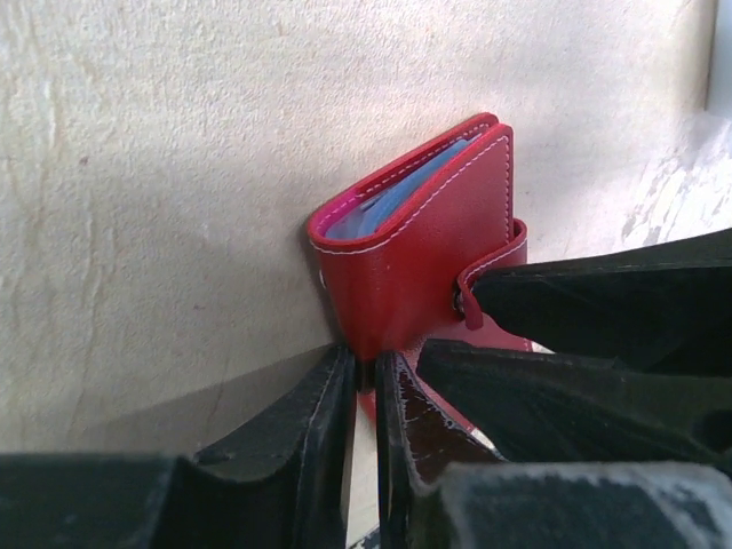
Operator: Which is farther away in this picture, the spot at (335,239) or the spot at (637,404)?
Robot: the spot at (335,239)
Operator: If I drew a straight line from the spot at (175,294) to the spot at (597,205), how long would it be, in millimetres? Roughly is fine.
Robot: 202mm
Operator: depth from camera for the spot at (12,165)
Answer in millimetres. Roughly is fine.
Robot: 87mm
Operator: How far does the spot at (597,205) lie from the point of view of this shot, in millimetres? Roughly is fine.
Robot: 234mm
Operator: Find the distance between the spot at (603,382) and the camera. Answer in millimetres. Roughly is fine.
Robot: 97mm
Operator: Depth check: is the spot at (175,294) in front of the spot at (341,333) from the camera's point of view? True or false?
Robot: true
Operator: How far are the spot at (341,333) and the spot at (12,165) from each other, in millimetres? Roughly is fine.
Robot: 91mm
